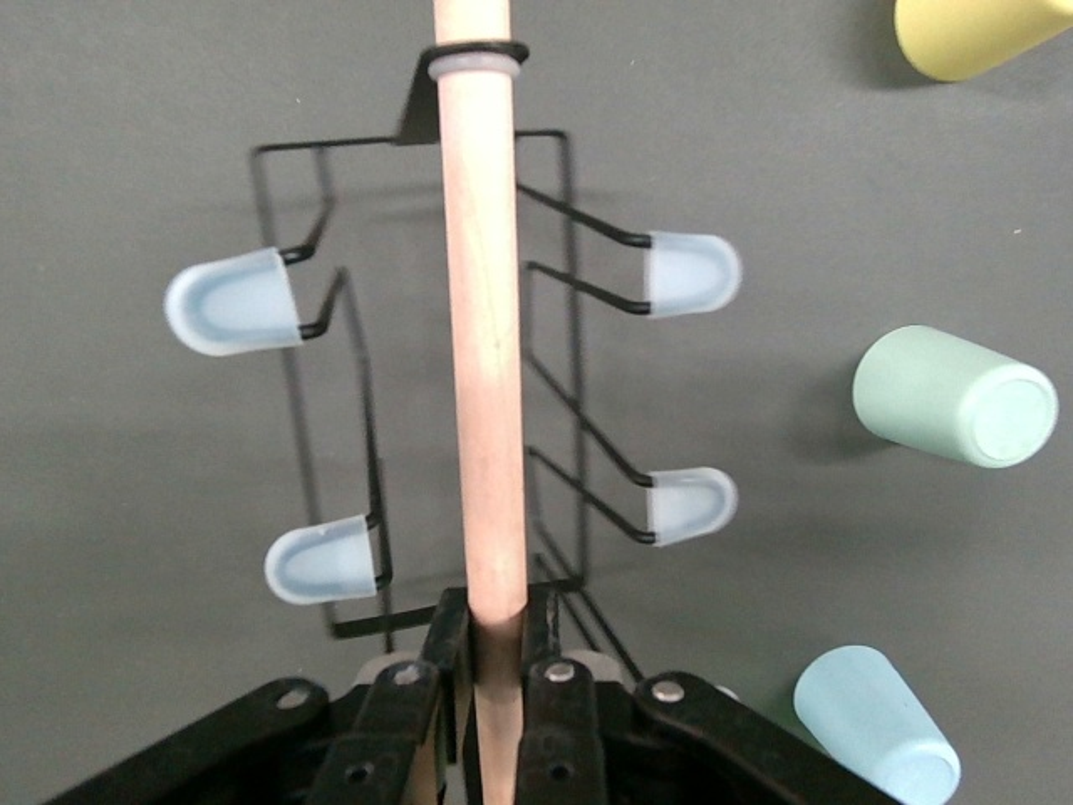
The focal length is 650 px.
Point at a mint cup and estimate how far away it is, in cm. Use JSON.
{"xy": [936, 393], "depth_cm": 34.7}
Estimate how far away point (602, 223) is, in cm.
36.5
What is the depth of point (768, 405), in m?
0.407
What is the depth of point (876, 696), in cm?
41.1
